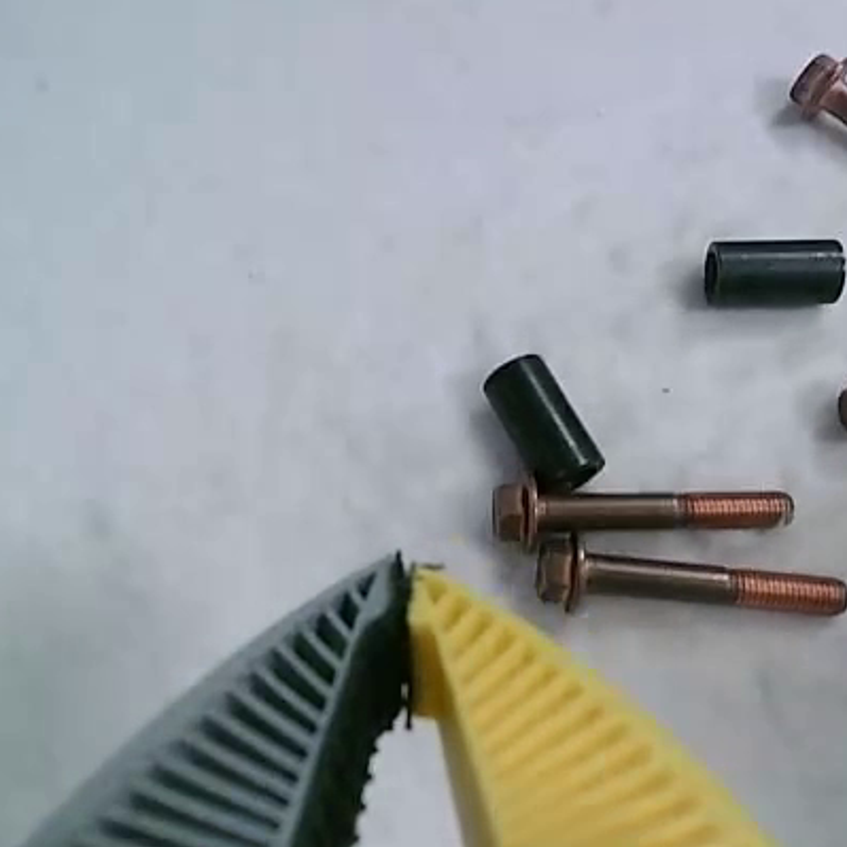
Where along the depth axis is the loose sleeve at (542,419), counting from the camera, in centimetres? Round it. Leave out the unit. 23
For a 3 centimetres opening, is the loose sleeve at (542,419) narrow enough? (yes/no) Yes
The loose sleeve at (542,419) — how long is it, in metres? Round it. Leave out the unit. 0.04
